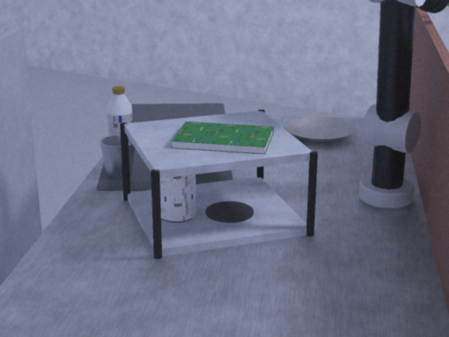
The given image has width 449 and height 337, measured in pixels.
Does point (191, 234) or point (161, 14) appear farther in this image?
point (161, 14)

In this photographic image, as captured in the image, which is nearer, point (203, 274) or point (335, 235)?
point (203, 274)

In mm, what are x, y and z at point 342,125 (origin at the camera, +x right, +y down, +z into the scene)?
(312, -114, 2119)

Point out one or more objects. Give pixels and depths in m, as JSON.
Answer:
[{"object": "cup", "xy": [114, 156], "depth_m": 1.766}, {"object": "coaster", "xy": [229, 211], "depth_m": 1.594}]

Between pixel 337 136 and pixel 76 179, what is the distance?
1.630 metres

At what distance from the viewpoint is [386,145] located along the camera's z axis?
5.343 ft

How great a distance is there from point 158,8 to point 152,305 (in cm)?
350.3

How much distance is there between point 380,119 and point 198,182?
1.393ft

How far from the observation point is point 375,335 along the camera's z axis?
122.0 centimetres

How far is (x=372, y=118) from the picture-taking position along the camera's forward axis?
5.336 feet

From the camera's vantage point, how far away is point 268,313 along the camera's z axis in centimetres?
127.7

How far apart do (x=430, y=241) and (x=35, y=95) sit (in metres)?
3.442

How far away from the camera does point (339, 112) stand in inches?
167.78

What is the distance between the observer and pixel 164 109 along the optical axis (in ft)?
7.521

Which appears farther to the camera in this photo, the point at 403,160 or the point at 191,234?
the point at 403,160

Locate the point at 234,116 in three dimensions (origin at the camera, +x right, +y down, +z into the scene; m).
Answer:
(0.021, -0.110, 1.685)

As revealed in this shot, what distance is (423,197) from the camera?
1670mm

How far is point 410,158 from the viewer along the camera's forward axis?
193.0 cm
